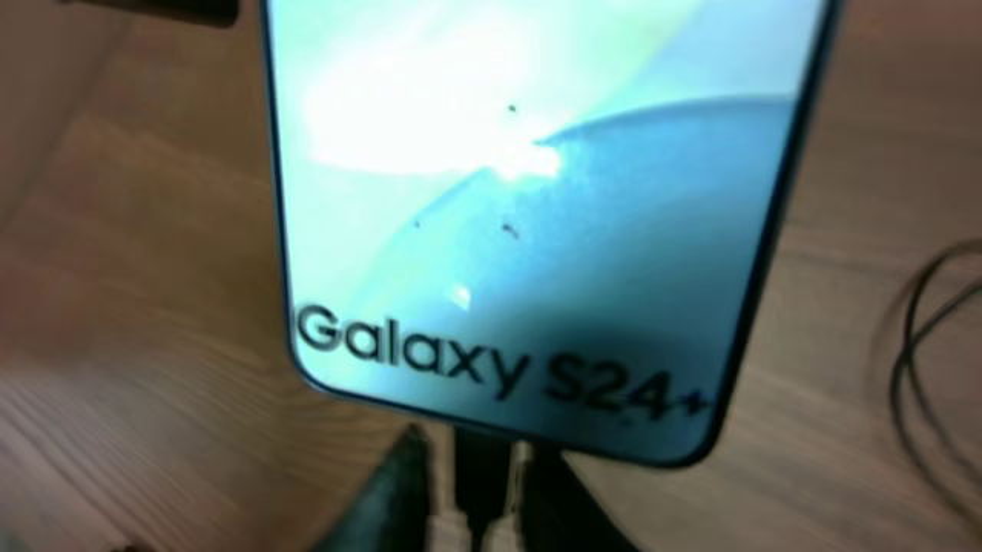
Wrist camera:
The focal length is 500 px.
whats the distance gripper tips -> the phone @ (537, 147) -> About 6.1 cm from the phone @ (537, 147).
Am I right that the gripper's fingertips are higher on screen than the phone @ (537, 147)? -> No.
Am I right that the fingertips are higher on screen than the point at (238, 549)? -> Yes.
